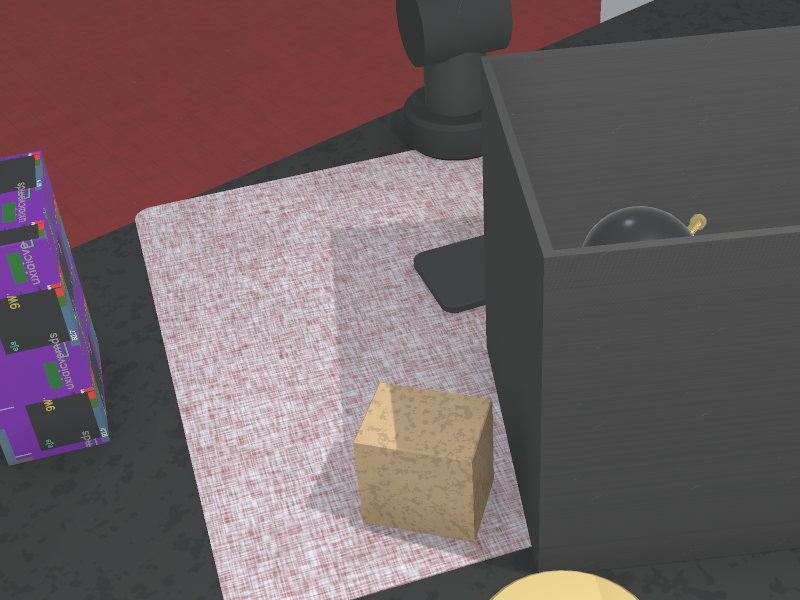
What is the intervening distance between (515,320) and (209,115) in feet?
6.089

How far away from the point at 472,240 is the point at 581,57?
0.807 feet

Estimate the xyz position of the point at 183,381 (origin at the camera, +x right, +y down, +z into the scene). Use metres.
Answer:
(-0.149, 0.056, 0.783)

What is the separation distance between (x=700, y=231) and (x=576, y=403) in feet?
0.773

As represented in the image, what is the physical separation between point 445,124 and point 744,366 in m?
0.475

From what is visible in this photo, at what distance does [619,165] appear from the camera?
70.4 centimetres

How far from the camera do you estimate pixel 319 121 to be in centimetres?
232.3

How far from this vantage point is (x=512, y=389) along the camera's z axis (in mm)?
666

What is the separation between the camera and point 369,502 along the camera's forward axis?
2.164 ft

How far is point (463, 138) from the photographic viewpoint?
971 mm

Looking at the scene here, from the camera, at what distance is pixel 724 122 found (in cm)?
69.2

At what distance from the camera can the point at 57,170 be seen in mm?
2235

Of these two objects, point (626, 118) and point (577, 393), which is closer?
point (577, 393)

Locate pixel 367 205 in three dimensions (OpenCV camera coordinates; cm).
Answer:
(-2.7, -7.8, 94.2)

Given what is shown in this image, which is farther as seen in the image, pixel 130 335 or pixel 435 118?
pixel 435 118

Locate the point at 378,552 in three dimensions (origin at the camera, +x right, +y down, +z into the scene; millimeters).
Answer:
(-12, 145, 655)

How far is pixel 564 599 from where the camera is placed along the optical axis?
0.479 meters

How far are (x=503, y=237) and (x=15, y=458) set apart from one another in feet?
1.134

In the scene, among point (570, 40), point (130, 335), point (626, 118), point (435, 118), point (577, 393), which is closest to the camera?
point (577, 393)

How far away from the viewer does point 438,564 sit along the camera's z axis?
646mm

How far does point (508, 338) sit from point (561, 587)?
7.96 inches

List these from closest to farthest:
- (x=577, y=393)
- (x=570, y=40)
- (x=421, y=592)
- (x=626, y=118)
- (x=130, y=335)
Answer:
(x=577, y=393) < (x=421, y=592) < (x=626, y=118) < (x=130, y=335) < (x=570, y=40)
